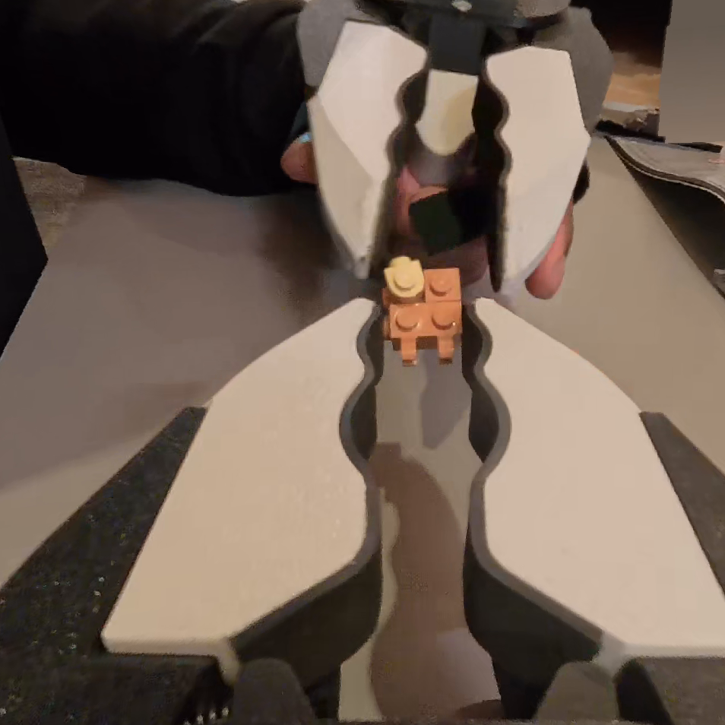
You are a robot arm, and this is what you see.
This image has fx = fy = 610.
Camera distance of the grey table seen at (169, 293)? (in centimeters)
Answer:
Roughly 28.5 cm.
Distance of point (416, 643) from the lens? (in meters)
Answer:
Maybe 0.177 m.
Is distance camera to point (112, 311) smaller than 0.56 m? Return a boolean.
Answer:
true
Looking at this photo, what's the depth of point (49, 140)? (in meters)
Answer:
It's about 0.346 m away.
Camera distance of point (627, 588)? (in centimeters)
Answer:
That's 6.7 cm.
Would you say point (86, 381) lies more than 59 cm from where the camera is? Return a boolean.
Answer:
false
